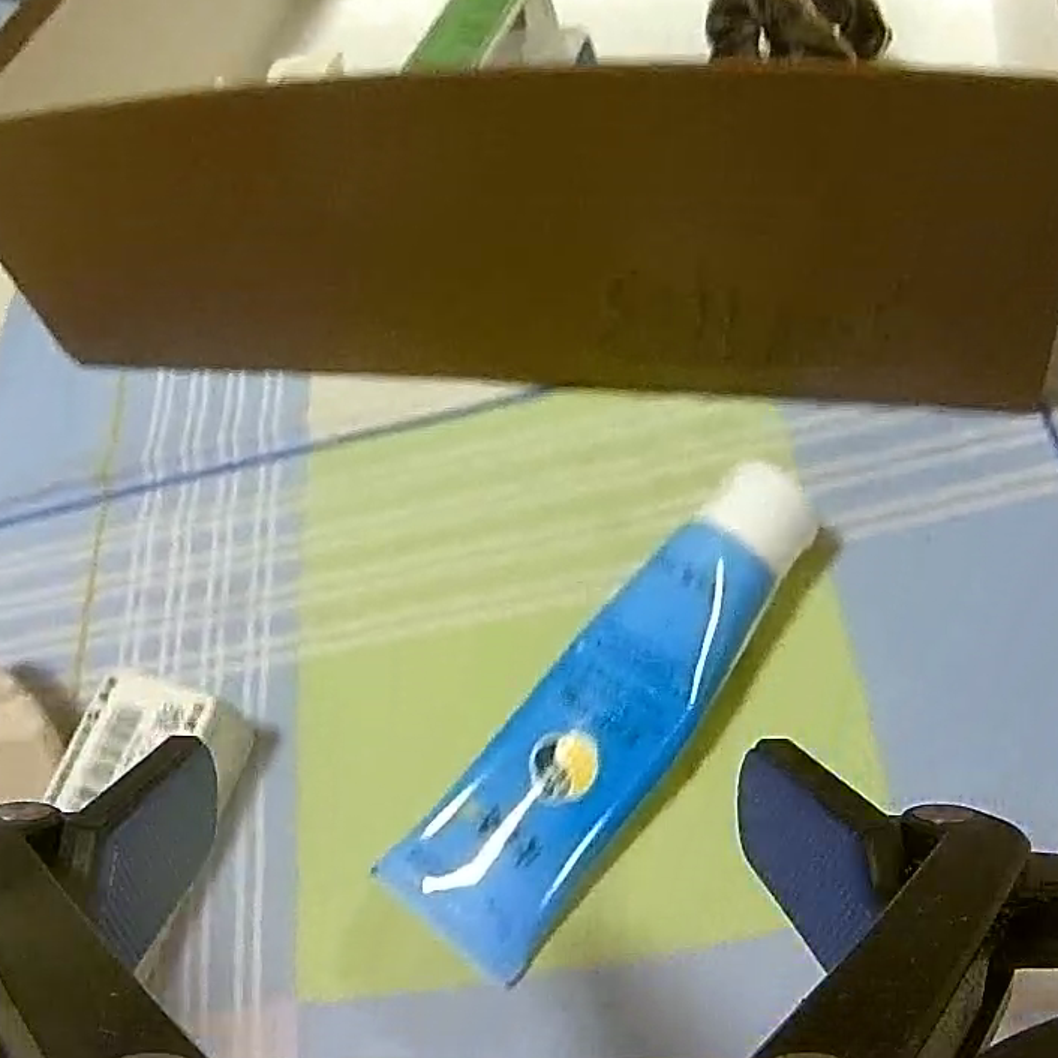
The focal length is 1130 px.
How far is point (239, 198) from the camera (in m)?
0.31
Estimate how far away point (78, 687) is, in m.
0.33
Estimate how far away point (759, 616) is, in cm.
26.6
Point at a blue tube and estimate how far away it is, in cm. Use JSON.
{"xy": [603, 729], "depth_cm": 26.4}
